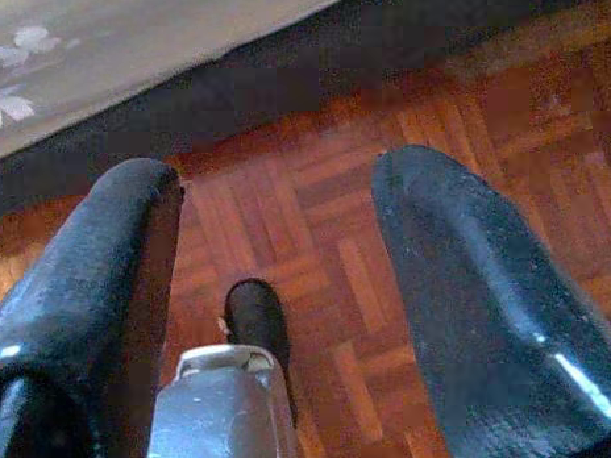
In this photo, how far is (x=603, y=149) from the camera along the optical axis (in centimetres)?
69.1

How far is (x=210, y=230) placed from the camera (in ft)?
2.241

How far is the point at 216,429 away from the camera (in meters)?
0.196

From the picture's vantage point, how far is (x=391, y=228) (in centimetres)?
9.3

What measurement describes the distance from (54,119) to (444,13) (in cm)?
32.6

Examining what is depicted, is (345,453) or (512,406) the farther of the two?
(345,453)

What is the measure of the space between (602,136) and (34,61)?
2.171 ft

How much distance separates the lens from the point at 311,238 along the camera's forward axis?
2.250 feet

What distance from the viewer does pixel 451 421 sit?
0.241ft

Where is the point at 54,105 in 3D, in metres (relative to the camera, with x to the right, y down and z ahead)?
(-0.186, -0.092, 0.381)

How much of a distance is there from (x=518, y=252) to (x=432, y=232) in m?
0.013

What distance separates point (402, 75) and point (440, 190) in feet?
2.095

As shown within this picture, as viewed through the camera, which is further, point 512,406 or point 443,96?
point 443,96

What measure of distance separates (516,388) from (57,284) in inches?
2.08

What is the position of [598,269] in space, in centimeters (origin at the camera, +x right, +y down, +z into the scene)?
(37.2, 5.0, 69.5)

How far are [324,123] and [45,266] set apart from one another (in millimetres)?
635

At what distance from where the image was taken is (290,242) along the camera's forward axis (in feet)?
2.250

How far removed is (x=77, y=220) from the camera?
0.070 meters

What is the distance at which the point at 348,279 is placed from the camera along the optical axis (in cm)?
68.8

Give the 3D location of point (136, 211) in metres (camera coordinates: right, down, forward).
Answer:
(-0.024, -0.003, 0.073)

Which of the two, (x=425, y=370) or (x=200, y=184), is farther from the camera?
(x=200, y=184)
